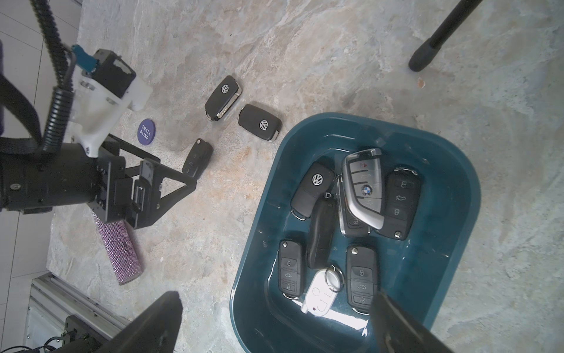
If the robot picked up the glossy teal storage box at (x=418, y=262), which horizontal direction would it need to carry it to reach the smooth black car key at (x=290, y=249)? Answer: left
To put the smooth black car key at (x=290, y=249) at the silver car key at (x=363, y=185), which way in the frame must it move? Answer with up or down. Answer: up
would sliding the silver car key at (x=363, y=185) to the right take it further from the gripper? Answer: yes
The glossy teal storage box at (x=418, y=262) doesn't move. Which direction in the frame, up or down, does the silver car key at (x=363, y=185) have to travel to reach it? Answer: down
